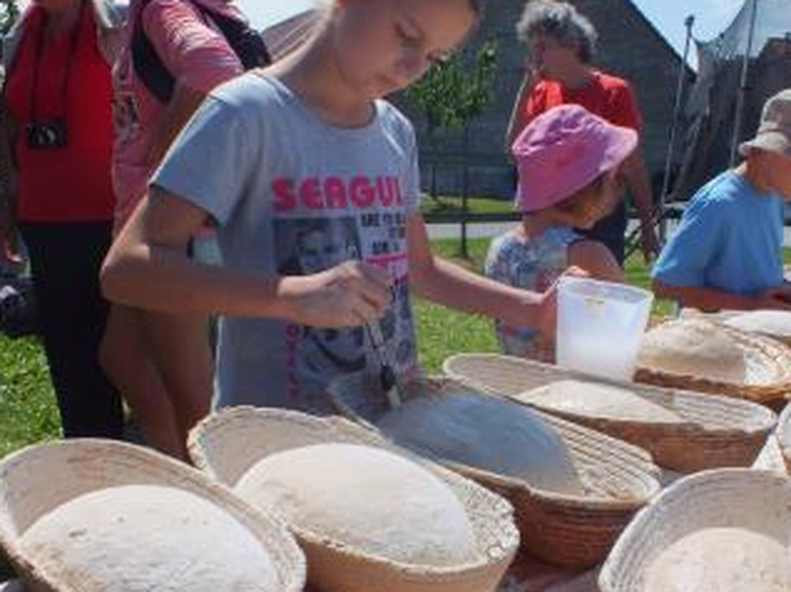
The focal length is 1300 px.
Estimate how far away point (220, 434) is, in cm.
124.4
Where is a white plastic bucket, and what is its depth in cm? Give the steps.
Location: (600, 327)
Opposite edges: (593, 279), (613, 379)
Apparent size = sqrt((613 - 593)^2 + (379 - 279)^2) = 102 px
Real size: about 12.8 cm
Distance from the camera = focal length * real size / apparent size = 1300 * 12.8 / 102 = 163.1 cm
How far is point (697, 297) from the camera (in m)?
2.30
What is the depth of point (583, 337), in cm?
164.1
